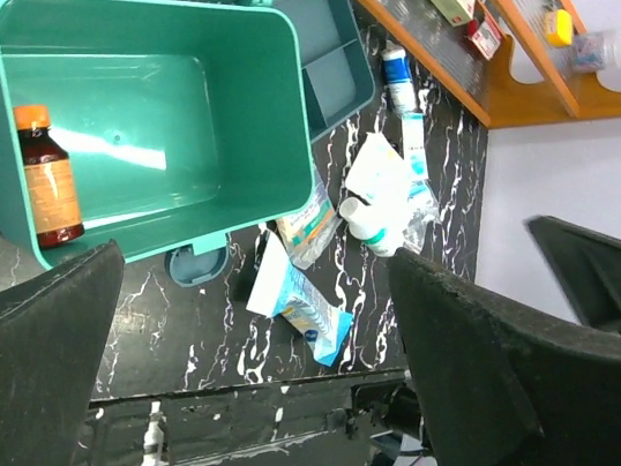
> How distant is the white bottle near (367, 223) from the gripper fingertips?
Roughly 0.429 metres.
